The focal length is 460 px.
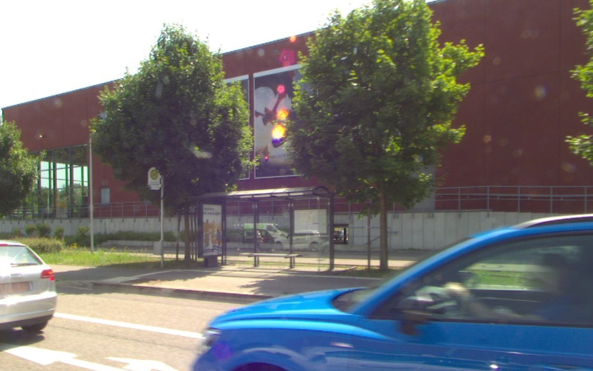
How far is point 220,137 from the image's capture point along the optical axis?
631 inches

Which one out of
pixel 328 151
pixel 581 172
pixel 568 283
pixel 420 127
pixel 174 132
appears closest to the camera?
pixel 568 283

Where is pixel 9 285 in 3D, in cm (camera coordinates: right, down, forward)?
(-387, 128, 578)

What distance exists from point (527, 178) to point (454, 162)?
3258 mm

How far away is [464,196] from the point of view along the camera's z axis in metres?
24.0

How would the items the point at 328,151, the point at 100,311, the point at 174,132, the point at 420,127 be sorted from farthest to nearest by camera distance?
the point at 174,132, the point at 328,151, the point at 420,127, the point at 100,311

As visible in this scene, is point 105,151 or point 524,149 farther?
point 524,149

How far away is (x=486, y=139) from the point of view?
23.7 meters

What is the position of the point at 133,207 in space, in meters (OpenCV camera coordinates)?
(-12.32, 1.55, 33.89)

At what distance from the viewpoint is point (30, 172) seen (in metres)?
25.6

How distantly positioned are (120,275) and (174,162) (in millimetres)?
4253

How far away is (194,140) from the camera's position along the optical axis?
16.4m

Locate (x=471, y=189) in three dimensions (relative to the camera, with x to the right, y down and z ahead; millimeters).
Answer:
(8479, 234, 23845)

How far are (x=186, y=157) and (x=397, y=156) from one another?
6.99 metres

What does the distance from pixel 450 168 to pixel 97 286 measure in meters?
18.2

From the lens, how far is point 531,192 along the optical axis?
74.6 feet

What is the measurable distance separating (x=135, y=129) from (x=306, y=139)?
6.17m

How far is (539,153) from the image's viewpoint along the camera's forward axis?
74.6 feet

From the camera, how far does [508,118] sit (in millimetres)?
23390

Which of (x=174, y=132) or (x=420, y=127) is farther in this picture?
(x=174, y=132)

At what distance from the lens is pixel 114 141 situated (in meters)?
15.4

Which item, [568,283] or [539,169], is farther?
[539,169]

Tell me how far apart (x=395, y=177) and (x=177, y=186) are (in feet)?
25.1
